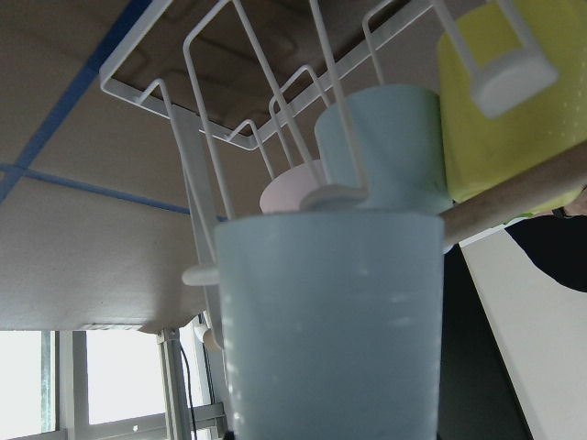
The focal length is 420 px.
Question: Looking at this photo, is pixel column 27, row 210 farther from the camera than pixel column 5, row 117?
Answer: yes

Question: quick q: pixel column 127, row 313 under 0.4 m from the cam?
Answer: no

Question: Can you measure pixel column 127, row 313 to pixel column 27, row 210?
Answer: approximately 0.349 m

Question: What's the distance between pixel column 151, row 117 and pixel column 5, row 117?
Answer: approximately 0.093 m

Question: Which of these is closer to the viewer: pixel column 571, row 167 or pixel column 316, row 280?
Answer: pixel column 316, row 280

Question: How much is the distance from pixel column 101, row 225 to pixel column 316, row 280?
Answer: approximately 0.389 m

